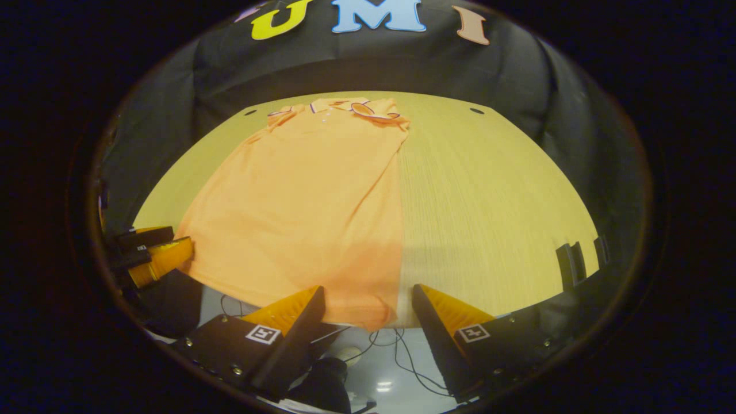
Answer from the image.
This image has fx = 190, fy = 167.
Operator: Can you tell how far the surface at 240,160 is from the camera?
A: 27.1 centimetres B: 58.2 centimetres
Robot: A: 27.1 centimetres
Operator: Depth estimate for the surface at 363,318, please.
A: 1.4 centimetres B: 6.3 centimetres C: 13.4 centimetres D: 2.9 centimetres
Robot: C: 13.4 centimetres
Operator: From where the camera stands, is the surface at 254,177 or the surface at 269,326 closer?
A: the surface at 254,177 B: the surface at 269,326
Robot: B: the surface at 269,326
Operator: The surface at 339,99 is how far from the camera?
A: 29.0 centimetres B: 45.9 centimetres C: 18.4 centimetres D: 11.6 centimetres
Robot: B: 45.9 centimetres
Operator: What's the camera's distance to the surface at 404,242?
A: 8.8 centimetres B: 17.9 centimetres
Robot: B: 17.9 centimetres
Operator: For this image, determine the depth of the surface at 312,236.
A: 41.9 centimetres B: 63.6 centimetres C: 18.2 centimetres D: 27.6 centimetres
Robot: C: 18.2 centimetres
